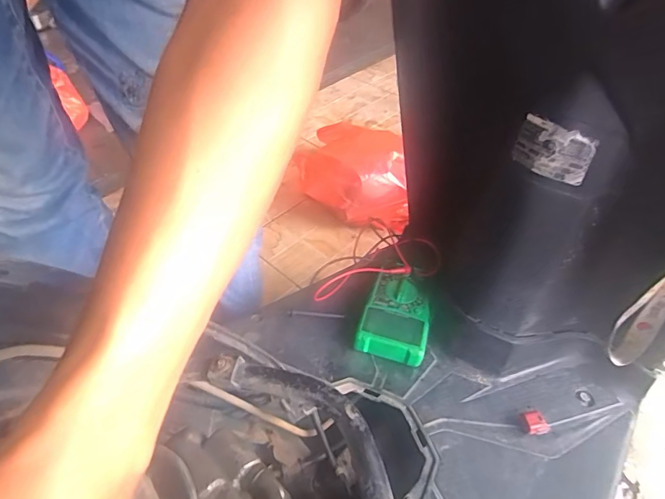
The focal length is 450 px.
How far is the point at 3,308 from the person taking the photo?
0.286 metres

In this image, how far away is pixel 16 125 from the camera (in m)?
0.447

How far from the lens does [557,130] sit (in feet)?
1.254

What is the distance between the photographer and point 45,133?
1.552 feet

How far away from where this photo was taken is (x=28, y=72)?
0.456 meters

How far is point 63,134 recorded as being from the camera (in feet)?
1.668

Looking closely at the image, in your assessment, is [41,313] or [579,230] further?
[579,230]

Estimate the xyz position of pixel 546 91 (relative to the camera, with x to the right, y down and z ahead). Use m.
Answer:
(0.183, -0.135, 0.386)

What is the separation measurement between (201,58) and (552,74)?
30.7 centimetres

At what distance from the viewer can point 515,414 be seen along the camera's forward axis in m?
0.482

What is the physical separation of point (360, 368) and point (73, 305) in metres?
0.309

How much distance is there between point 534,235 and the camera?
17.25 inches

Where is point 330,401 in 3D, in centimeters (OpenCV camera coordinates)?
(-0.1, 11.1, 32.9)

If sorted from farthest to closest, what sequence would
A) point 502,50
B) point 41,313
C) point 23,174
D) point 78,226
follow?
1. point 78,226
2. point 23,174
3. point 502,50
4. point 41,313

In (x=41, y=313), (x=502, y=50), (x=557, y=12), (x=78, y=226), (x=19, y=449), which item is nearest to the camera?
(x=19, y=449)

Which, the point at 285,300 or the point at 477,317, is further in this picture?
the point at 285,300

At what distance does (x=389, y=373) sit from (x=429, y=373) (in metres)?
0.046

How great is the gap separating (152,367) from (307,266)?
2.867 ft

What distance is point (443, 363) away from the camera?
52.3cm

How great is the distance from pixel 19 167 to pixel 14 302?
243mm

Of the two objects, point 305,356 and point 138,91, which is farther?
point 305,356

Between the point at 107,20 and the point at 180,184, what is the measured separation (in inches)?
12.45

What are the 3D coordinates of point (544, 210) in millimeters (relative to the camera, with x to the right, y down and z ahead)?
(198, -37, 423)
